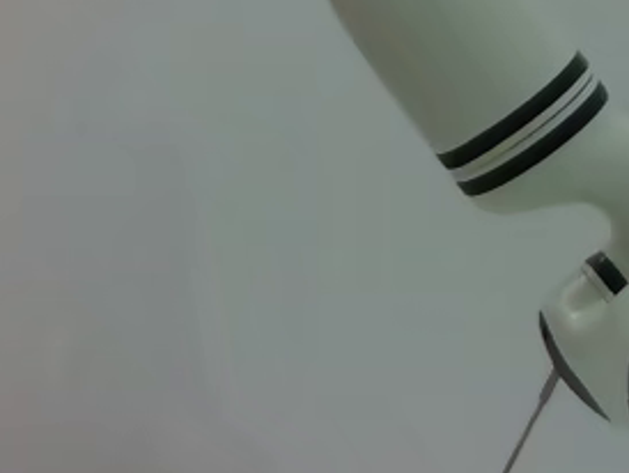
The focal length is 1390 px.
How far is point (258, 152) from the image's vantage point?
2.496 feet

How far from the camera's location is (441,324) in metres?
0.755

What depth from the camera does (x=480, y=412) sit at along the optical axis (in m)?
0.755

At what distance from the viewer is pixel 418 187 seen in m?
0.750

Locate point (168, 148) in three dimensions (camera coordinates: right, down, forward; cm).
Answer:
(-7.8, -4.8, 76.7)

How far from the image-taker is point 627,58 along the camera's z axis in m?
0.721

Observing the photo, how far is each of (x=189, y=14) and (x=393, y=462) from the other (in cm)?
26.7

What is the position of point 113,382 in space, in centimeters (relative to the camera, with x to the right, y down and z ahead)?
(-10.8, 7.9, 77.8)

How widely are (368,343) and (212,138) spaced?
13.9 centimetres

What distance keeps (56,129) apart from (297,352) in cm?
17.7

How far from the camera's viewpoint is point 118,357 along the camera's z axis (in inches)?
30.57

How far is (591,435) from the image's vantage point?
2.457 feet

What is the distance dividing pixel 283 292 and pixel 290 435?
0.078 m

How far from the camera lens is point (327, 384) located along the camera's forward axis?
2.507 feet

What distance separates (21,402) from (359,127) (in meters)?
0.237

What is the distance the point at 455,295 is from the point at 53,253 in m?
0.219

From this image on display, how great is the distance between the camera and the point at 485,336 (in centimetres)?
75.2

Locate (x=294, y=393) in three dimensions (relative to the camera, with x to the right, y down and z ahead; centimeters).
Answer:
(-1.0, 8.6, 76.6)
